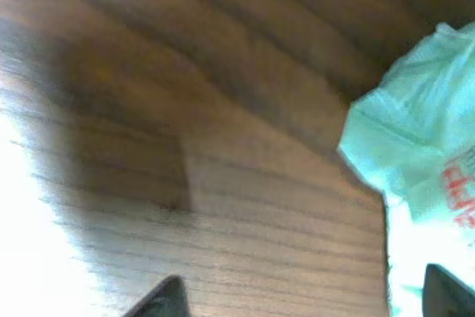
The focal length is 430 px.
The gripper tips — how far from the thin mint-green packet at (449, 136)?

The fingertips are 59 millimeters from the thin mint-green packet at (449, 136).

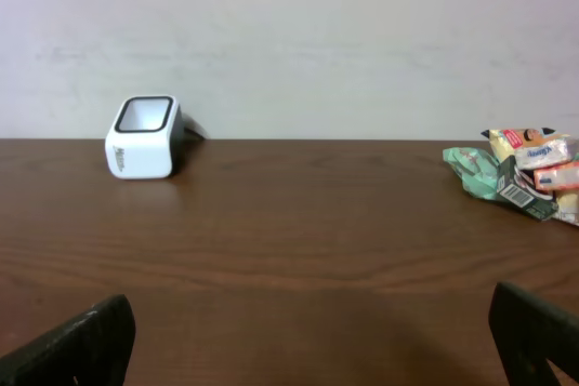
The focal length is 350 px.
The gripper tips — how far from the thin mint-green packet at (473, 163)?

The fingertips are 442 millimeters from the thin mint-green packet at (473, 163).

